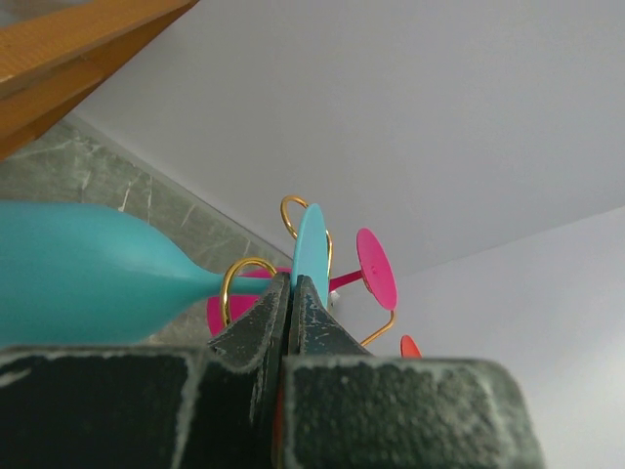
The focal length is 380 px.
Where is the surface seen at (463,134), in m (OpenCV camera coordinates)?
(0.241, -0.163, 0.604)

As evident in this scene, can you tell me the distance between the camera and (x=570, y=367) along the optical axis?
71.2 cm

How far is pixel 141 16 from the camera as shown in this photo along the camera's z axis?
0.806 feet

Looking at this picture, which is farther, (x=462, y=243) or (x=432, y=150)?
(x=462, y=243)

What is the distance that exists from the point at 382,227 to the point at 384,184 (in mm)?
136

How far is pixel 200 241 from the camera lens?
0.659m

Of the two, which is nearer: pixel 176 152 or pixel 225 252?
pixel 176 152

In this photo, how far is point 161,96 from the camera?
0.527 m

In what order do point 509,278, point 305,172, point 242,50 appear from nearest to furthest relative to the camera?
1. point 242,50
2. point 305,172
3. point 509,278

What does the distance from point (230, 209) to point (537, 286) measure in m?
0.657

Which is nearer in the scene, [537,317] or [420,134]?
[420,134]

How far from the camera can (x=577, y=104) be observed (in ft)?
1.849

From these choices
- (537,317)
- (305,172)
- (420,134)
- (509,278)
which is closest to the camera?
(420,134)

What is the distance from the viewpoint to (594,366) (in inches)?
27.31

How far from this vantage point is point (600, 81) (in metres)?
0.532

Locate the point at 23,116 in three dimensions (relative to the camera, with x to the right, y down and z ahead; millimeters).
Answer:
(-225, -94, 296)

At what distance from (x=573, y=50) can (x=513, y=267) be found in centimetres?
48.6

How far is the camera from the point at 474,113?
0.572 m

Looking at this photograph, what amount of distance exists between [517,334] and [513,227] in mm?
228

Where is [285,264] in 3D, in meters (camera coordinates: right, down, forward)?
(-0.059, 0.062, 0.875)

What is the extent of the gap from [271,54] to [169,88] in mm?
151

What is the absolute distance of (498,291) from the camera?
843 mm

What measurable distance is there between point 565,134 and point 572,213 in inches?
10.03
